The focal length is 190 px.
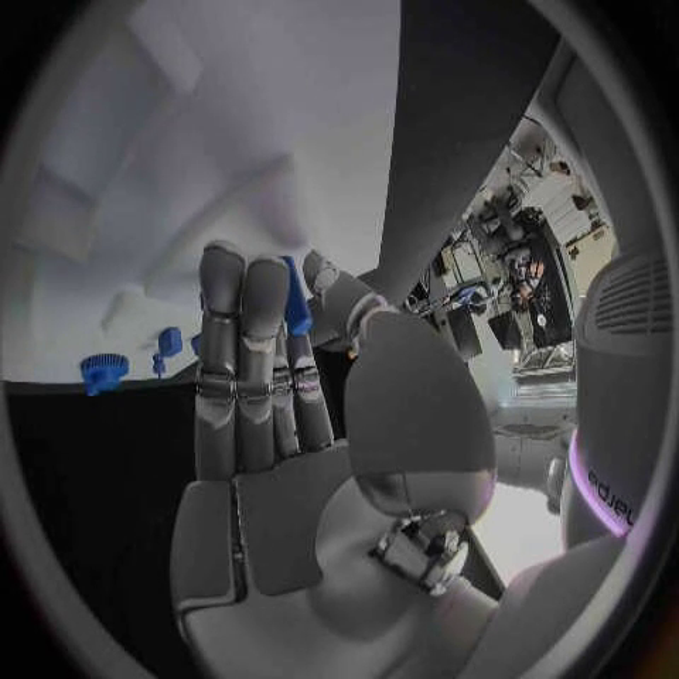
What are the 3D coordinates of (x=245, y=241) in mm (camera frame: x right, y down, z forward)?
(-52, -45, 98)

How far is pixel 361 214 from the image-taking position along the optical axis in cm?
12.2

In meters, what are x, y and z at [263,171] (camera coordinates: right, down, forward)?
(-0.031, -0.059, 0.068)

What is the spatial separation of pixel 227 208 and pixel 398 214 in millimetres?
129

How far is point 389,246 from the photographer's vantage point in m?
0.19

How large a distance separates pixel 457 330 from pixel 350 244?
3.998ft

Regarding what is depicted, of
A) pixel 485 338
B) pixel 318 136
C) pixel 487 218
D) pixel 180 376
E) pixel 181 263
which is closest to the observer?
pixel 318 136

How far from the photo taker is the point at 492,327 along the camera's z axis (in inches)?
90.50

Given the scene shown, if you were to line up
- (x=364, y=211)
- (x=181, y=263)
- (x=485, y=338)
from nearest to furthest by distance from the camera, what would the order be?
(x=181, y=263), (x=364, y=211), (x=485, y=338)

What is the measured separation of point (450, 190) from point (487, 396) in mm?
3726

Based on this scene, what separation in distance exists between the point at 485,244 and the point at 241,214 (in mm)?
2322

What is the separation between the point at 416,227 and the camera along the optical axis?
0.17 meters

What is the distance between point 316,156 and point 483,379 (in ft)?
12.23

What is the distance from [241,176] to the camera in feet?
0.21

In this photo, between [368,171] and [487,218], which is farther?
[487,218]

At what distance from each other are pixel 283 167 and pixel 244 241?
0.142ft

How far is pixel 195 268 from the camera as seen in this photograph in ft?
0.30

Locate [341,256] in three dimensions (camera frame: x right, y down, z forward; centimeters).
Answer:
(0.7, -5.9, 16.6)

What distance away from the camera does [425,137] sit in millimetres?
78

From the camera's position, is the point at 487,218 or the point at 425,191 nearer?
the point at 425,191

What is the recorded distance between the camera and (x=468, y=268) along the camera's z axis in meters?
2.34

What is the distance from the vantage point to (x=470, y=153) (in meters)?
0.09

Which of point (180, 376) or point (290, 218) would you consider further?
point (180, 376)
